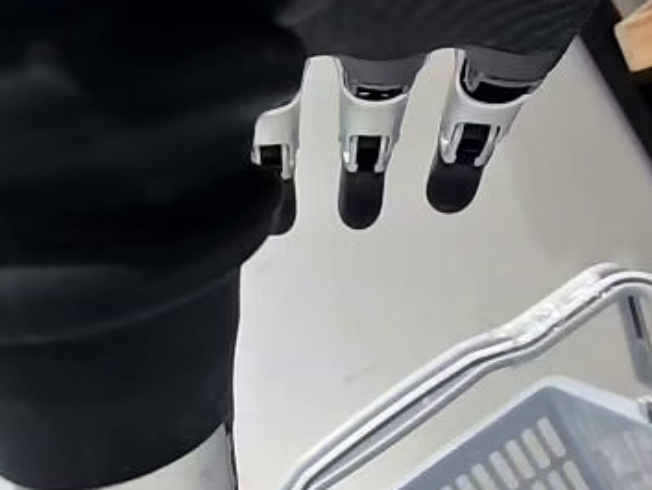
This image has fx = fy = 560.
As seen in the photo, which lies farther from the camera: pixel (551,389) or pixel (10,470)? pixel (551,389)
Find the depth of pixel (518,84). Give it in cm. 14.1 cm
What's the z-distance of pixel (19,167) from the camera, in cm? 4.7 cm
Pixel (540,446) — depth, in cm? 44.0 cm
Range to pixel (13,396), in cm? 5.7 cm
